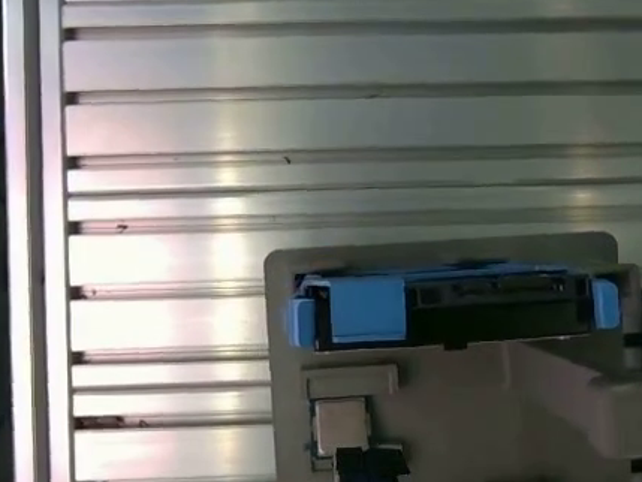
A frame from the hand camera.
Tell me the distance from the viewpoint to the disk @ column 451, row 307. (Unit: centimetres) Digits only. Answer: 21
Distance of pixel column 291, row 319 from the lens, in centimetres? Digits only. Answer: 21
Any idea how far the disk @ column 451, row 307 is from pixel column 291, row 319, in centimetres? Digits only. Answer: 6
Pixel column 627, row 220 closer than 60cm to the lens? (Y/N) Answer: Y
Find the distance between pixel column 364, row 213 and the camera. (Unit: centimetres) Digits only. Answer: 37
